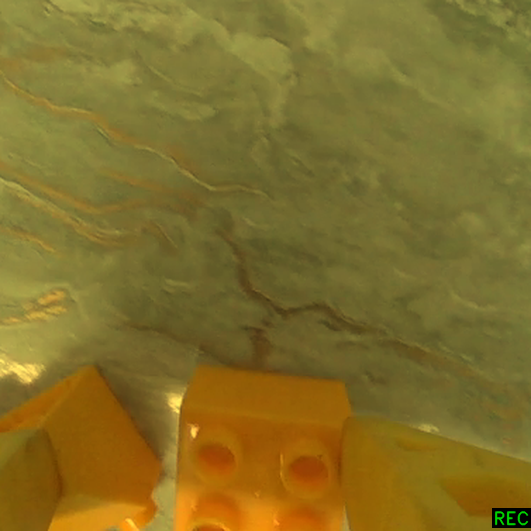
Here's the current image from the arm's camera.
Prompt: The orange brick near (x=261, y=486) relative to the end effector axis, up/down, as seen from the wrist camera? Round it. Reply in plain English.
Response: Viewed through the wrist-mounted camera, the orange brick near (x=261, y=486) is displaced vertically from the gripper's boresight by 1cm down.

